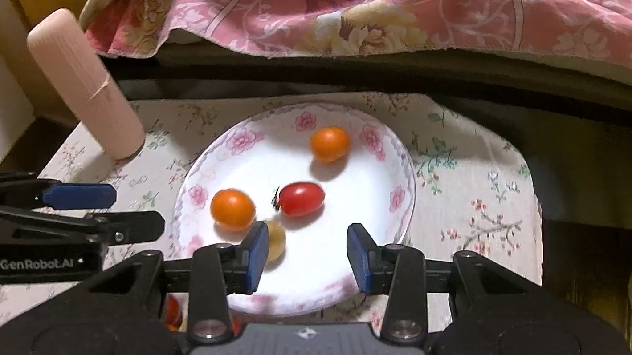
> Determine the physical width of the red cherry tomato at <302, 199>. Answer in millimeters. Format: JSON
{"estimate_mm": 25}
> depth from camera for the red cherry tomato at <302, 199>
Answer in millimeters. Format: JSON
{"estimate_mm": 229}
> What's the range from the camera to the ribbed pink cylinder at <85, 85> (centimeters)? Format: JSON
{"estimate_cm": 27.2}
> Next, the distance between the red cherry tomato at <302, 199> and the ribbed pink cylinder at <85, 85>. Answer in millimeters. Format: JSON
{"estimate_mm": 242}
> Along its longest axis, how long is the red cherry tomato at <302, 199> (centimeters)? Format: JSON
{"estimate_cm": 3.6}
